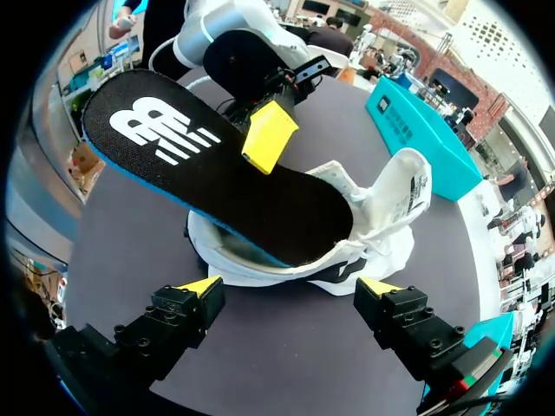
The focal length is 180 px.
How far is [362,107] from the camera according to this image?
52.3 cm

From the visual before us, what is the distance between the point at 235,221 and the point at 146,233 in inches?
7.53

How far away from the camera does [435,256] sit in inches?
11.50

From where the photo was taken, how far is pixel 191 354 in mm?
138

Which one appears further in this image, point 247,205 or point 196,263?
point 196,263

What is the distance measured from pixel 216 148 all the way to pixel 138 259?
0.202 meters

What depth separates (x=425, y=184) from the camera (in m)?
0.106

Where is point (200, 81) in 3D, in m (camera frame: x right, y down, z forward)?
(-0.273, -0.403, 0.399)

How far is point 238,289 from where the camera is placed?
193mm

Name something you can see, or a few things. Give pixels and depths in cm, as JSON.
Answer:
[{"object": "insole", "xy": [216, 173], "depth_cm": 8.6}]

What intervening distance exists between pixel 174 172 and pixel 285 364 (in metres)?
0.221

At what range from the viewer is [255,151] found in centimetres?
9.2

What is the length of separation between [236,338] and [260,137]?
0.660 ft

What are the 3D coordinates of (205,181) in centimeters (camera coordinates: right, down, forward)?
(-4.2, -1.5, 8.2)

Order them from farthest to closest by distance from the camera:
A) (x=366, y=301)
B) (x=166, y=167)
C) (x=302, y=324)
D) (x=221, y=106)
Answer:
(x=221, y=106) > (x=302, y=324) > (x=366, y=301) > (x=166, y=167)

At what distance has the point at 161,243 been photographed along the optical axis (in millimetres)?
191

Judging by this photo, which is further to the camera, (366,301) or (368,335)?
(368,335)

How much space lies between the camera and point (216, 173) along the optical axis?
8.6 centimetres
